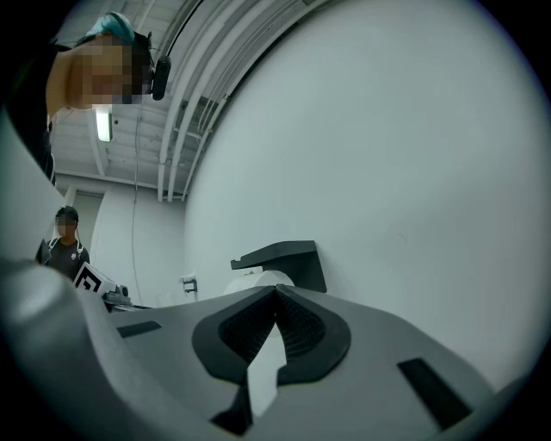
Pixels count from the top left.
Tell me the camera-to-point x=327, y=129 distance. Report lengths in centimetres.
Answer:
23.8 centimetres
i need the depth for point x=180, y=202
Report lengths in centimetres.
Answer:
203.8 centimetres
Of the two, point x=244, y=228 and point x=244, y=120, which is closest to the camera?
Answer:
point x=244, y=228
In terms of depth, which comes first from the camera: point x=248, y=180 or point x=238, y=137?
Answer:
point x=248, y=180
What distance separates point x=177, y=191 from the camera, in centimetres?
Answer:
190.0 centimetres
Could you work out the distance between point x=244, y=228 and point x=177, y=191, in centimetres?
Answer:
221.4 centimetres
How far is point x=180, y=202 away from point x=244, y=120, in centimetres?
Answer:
213.9 centimetres
